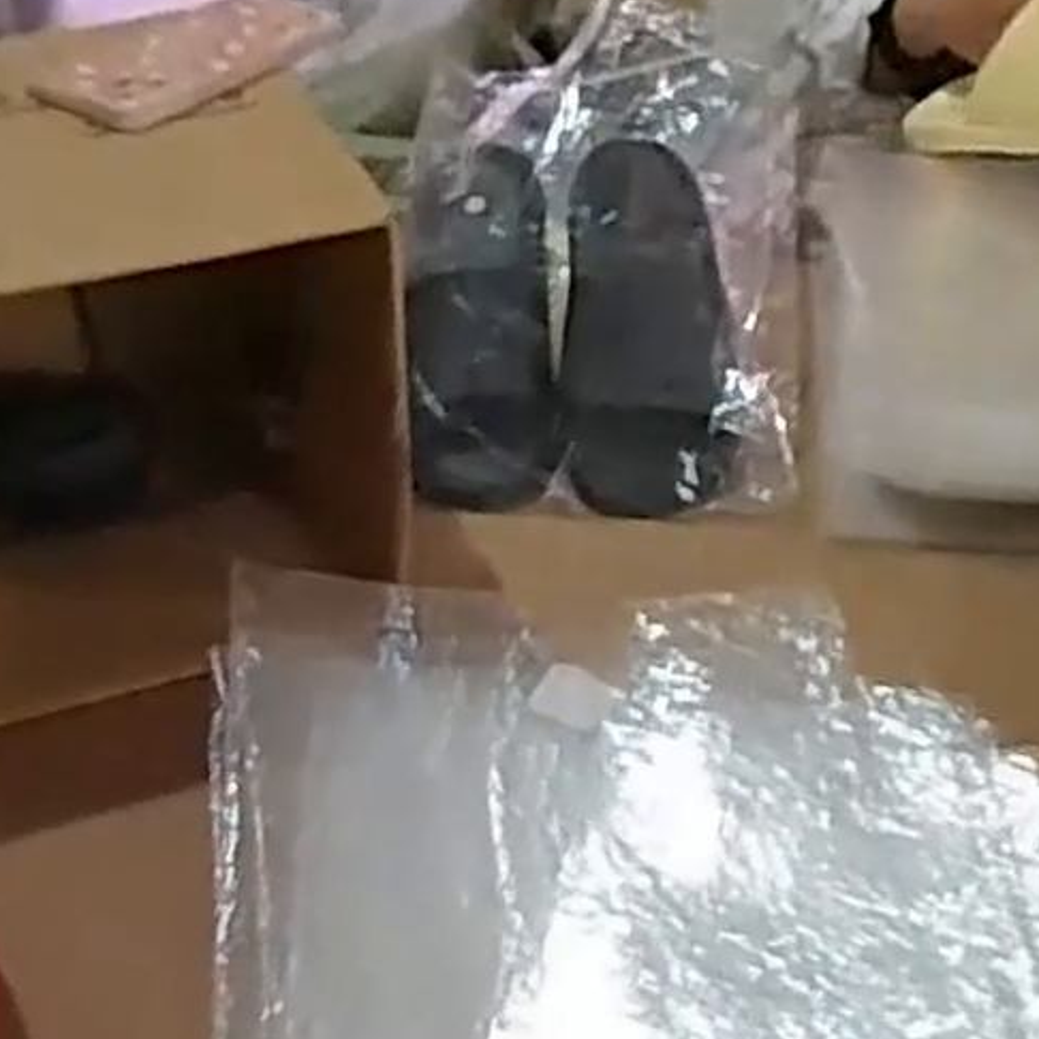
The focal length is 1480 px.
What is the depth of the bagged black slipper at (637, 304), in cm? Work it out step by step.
Opposite edges: (625, 137), (653, 518)
Real size parallel to the image plane ≈ 23.9 cm
Size in the image = √((653 − 625)² + (518 − 137)²) = 382 px
Depth = focal length × real size ÷ size in the image = 1480 × 23.9 ÷ 382 = 92.6 cm
